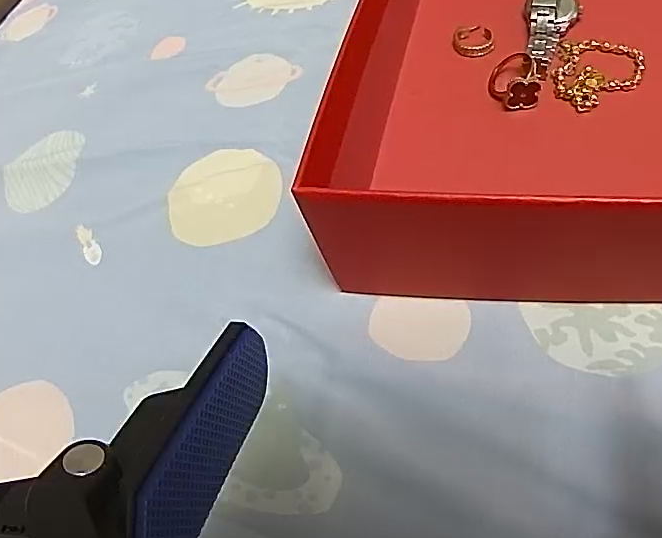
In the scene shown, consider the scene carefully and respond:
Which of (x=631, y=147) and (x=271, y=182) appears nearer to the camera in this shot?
(x=631, y=147)

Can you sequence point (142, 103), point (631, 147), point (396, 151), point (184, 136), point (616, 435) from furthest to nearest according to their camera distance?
point (142, 103) → point (184, 136) → point (396, 151) → point (631, 147) → point (616, 435)

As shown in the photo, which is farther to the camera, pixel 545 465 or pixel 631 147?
pixel 631 147

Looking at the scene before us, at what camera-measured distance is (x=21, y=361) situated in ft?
0.684

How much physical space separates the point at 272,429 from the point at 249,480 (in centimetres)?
1.6

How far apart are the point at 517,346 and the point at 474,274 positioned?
2.4 centimetres

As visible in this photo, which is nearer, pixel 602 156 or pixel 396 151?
pixel 602 156

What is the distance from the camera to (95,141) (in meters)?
0.263

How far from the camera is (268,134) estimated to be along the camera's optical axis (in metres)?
0.238

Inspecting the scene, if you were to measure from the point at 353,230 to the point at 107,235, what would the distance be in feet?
0.382

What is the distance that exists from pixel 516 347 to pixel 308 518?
0.245ft

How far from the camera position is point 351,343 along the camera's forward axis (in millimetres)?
182

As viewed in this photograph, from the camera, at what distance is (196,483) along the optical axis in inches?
3.28

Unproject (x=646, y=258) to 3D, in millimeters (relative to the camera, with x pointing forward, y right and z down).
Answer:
(143, 79, -1)

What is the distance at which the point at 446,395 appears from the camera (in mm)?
166

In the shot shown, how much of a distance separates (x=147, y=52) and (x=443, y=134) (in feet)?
0.547

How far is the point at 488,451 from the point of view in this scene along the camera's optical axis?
6.09 inches

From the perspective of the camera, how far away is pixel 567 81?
21.5cm

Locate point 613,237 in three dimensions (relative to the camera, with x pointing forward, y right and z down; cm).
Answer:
(13.8, 6.8, -0.6)

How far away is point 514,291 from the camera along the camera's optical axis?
170 millimetres

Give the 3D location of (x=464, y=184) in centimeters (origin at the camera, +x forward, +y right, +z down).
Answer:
(20.3, 4.4, -2.8)

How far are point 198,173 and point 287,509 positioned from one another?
0.131 metres

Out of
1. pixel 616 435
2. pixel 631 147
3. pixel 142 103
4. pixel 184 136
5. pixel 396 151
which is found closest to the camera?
pixel 616 435
